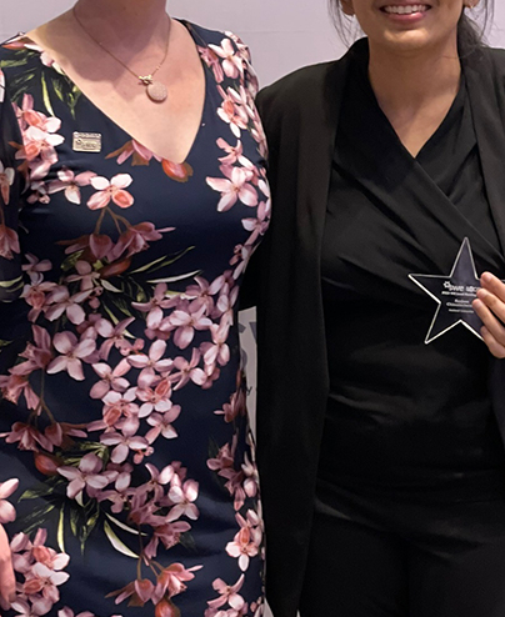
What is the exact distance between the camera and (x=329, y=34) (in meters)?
2.17

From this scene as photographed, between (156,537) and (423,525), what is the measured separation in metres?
0.38

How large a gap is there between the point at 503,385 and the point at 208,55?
66cm

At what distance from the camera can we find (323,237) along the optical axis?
1589 millimetres

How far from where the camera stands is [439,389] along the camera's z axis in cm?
156

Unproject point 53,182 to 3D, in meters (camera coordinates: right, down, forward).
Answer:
(-0.26, -0.16, 1.46)

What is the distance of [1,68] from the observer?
58.3 inches

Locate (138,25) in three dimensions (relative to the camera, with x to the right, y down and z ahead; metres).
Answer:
(-0.16, -0.40, 1.60)

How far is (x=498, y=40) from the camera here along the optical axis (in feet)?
7.12

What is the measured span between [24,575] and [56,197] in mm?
508

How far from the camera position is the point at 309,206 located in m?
1.60

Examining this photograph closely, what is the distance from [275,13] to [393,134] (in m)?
0.66

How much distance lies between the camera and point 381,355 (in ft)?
5.16

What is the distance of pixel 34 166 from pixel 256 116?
1.29 feet

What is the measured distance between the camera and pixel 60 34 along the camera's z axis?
1.58 m

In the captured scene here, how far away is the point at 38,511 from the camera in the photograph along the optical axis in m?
1.53

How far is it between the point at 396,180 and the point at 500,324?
255mm

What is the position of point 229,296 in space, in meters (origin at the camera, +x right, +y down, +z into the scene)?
(-0.03, -0.02, 1.60)
